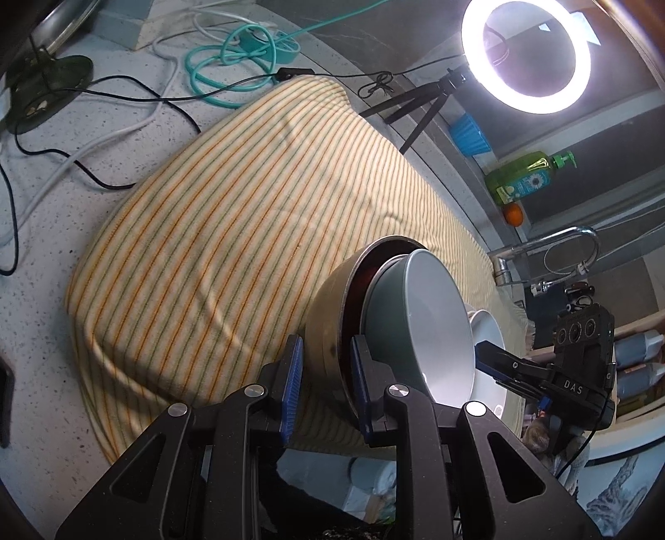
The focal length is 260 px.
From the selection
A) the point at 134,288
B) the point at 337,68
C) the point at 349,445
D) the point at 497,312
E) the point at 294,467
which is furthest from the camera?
the point at 294,467

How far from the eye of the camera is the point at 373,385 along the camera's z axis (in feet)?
0.277

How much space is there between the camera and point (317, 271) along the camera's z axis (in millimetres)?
213

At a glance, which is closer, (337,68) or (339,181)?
(339,181)

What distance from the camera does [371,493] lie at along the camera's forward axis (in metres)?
0.924

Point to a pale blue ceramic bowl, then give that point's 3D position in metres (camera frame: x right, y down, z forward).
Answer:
(432, 320), at (0.074, 0.031, 0.167)

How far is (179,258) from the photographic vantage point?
149 mm

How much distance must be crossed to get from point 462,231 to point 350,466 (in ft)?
4.143

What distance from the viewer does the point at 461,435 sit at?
6.0cm

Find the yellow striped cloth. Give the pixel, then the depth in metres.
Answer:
(233, 233), 0.177 metres

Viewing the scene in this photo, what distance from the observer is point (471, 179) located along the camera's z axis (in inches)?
20.80

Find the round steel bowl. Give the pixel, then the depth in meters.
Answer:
(328, 308), 0.131 meters

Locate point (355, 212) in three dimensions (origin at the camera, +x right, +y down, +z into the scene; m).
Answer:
(0.030, -0.067, 0.265)

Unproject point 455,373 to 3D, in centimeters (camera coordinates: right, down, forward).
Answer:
(8.8, 6.8, 15.2)

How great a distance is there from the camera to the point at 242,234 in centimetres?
18.1

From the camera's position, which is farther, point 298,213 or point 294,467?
point 294,467

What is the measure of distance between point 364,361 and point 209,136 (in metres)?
0.210

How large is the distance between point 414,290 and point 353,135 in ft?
0.815

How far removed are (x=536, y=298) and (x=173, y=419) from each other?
1.008 m

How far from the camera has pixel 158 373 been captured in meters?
0.124
